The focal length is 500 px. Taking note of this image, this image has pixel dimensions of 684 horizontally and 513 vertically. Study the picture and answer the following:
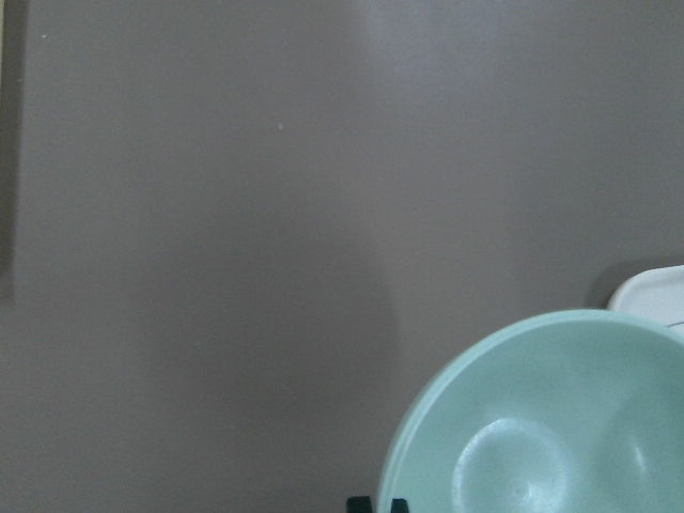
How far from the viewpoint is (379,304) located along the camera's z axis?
311 mm

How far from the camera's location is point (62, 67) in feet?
1.005

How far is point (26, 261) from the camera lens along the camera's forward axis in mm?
291

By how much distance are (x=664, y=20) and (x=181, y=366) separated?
410mm

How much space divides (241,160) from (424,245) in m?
0.128

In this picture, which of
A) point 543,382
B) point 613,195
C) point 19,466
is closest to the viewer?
point 543,382

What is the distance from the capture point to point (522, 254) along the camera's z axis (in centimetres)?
32.5

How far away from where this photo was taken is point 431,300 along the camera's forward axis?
31.5cm

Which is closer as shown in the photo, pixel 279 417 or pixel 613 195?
pixel 279 417

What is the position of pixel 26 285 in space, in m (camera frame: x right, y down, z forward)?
(-0.185, 0.015, 0.289)

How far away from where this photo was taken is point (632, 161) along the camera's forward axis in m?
0.342

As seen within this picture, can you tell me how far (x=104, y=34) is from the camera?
312 millimetres

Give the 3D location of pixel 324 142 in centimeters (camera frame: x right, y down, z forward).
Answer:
(-1.2, -7.5, 32.0)

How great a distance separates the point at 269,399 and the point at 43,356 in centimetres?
13.3

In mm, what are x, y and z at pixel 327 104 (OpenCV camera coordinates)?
(-10, -101, 323)

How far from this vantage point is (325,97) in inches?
12.72

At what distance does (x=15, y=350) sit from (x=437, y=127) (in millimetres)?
290

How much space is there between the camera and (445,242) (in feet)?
1.051

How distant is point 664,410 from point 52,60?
371 millimetres

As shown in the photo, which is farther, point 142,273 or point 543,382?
point 142,273

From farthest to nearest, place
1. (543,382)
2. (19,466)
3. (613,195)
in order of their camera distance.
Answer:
(613,195), (19,466), (543,382)

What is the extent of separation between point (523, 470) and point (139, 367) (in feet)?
0.701

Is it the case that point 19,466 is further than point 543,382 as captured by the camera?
Yes
